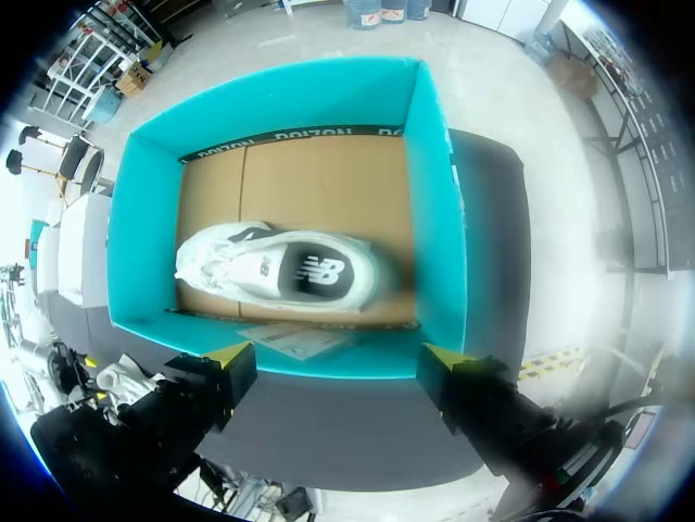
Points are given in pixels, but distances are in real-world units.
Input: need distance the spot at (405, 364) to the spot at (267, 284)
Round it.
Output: 0.15 m
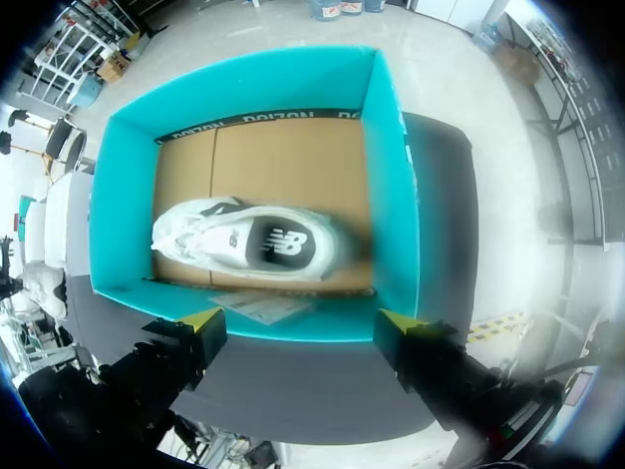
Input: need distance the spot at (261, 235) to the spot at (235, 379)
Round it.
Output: 0.30 m
